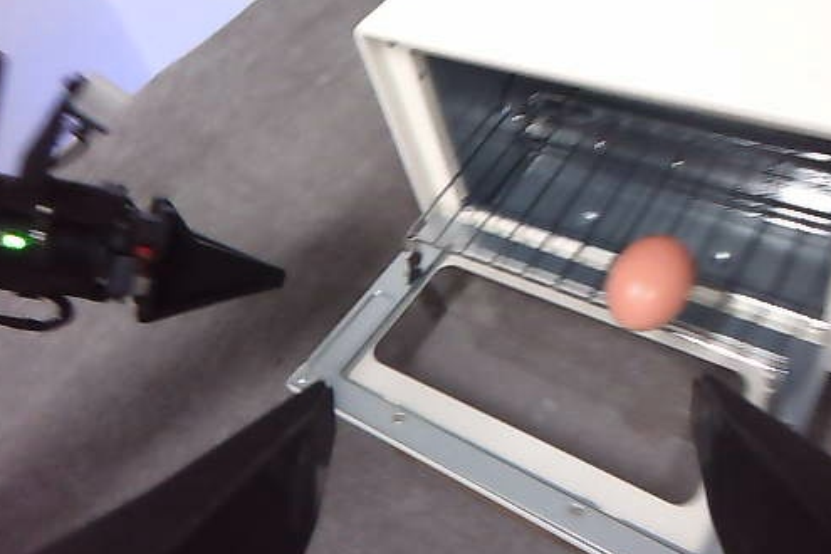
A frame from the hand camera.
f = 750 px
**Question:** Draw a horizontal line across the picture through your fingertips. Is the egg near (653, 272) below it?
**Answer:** no

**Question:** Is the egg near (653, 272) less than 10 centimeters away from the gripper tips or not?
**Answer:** no

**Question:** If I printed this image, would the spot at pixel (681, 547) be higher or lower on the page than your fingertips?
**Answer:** lower

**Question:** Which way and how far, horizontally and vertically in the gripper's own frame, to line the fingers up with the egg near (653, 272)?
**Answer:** right by 8.0 centimeters, then down by 11.0 centimeters

